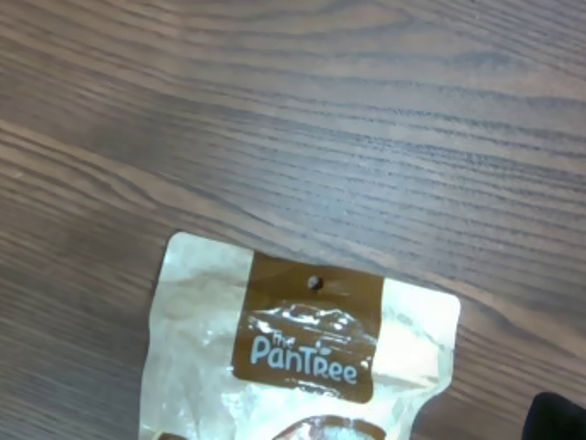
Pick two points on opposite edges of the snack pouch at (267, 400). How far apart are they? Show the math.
True size ~ 14.0 cm
Edge pixels: (141, 382), (413, 422)
Apparent size = sqrt((413 - 141)**2 + (422 - 382)**2) = 275 px
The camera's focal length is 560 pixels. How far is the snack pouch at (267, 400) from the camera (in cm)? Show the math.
Distance = focal length * true size / apparent size = 560 * 14.0 / 275 = 28.5 cm
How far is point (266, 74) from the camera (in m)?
0.286
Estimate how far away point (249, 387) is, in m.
0.264
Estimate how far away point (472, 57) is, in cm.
28.6
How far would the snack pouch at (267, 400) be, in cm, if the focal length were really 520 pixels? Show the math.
Distance = focal length * true size / apparent size = 520 * 14.0 / 275 = 26.5 cm
